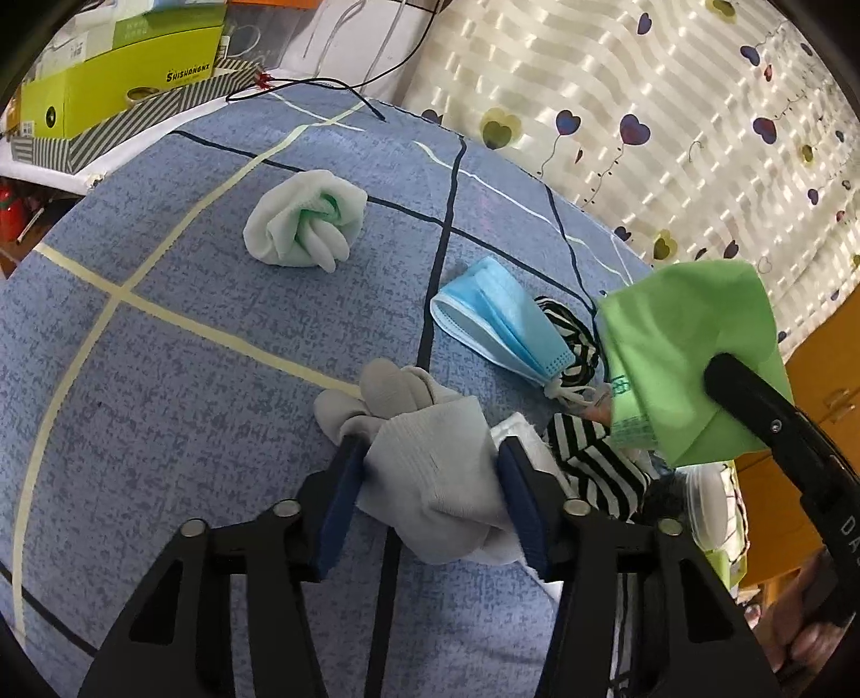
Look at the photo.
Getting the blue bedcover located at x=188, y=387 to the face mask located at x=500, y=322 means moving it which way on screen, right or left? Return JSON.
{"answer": "right"}

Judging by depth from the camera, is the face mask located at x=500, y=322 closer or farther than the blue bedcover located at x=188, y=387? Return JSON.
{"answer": "farther"}

